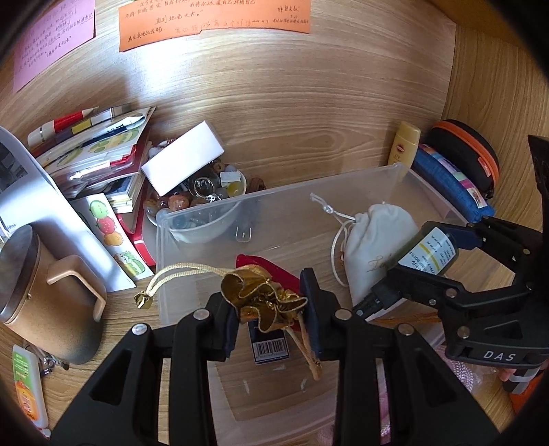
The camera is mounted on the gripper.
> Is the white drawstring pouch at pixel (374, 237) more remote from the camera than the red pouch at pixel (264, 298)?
Yes
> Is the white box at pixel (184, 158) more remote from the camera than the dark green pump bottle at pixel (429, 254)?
Yes
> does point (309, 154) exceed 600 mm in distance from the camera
No
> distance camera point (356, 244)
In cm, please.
16.9 cm
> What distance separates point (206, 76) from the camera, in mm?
177 mm
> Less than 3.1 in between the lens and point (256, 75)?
No
